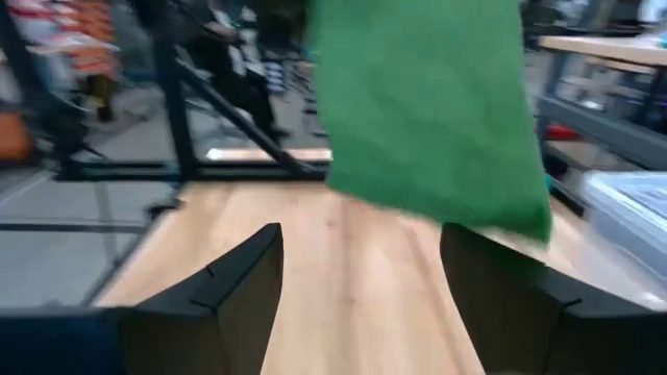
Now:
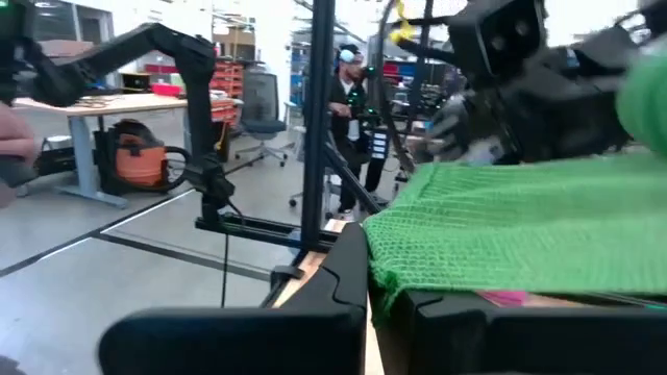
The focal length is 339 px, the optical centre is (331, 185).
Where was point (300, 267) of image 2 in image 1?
[178, 197]
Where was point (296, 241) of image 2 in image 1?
[175, 175]
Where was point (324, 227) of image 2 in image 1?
[204, 155]
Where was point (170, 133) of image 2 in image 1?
hidden
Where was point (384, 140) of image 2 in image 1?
[279, 70]
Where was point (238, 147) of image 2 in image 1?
[123, 101]
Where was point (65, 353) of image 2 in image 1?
out of view
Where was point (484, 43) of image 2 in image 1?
out of view
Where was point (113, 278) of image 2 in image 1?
out of view
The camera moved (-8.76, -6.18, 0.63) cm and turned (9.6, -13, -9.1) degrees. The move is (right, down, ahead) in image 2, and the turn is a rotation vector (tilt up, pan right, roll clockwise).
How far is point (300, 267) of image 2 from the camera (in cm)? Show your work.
In image 1: (178, 197)
Lens distortion: small
Without the rotation = (178, 197) rotated by (-9.6, 13, 9.1) degrees = (257, 234)
Shift in x = 257 − 300 = -43 px
Pixels from centre = 257 − 331 = -74 px
Depth = (focal length × move right − pixels from centre × move ahead) / shift = (339 × (-8.76) − (-74) × 0.63) / (-43) = (-2969.64 − (-46.62)) / (-43) = -2923.02 / (-43) = 68.0 cm
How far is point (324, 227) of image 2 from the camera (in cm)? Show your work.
In image 1: (204, 155)
Lens distortion: small
Without the rotation = (204, 155) rotated by (-9.6, 13, 9.1) degrees = (288, 199)
Shift in x = 288 − 324 = -36 px
Pixels from centre = 288 − 331 = -43 px
Depth = (focal length × move right − pixels from centre × move ahead) / shift = (339 × (-8.76) − (-43) × 0.63) / (-36) = (-2969.64 − (-27.09)) / (-36) = -2942.55 / (-36) = 81.7 cm
